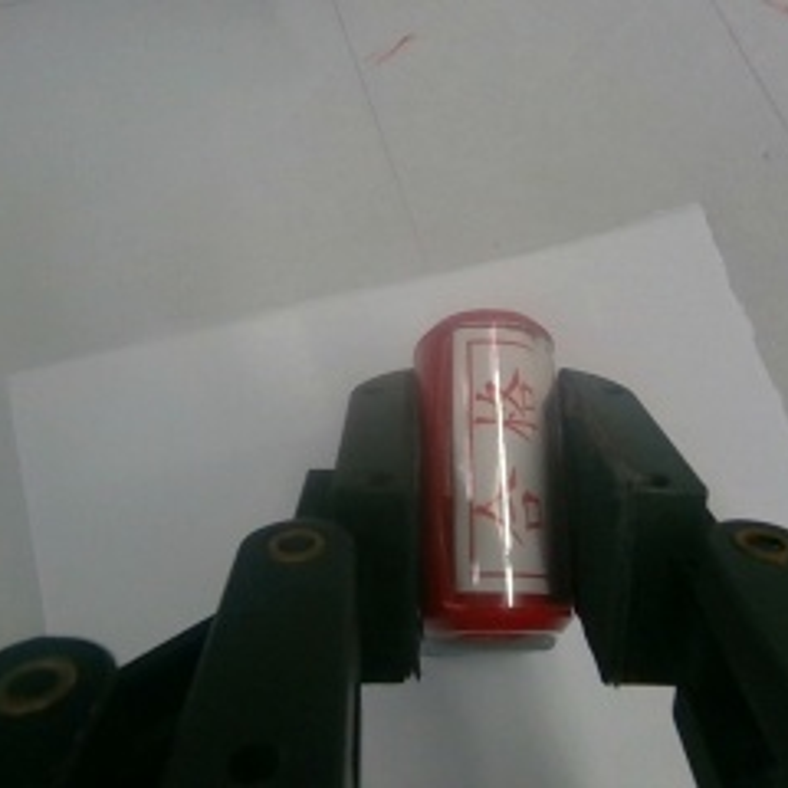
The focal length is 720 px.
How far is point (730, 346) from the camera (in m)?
0.145
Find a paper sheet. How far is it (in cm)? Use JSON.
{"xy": [175, 431], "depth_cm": 13.7}
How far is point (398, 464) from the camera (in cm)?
8.0
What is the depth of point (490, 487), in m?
0.088
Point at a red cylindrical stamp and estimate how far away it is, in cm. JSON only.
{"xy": [484, 356], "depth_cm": 9.5}
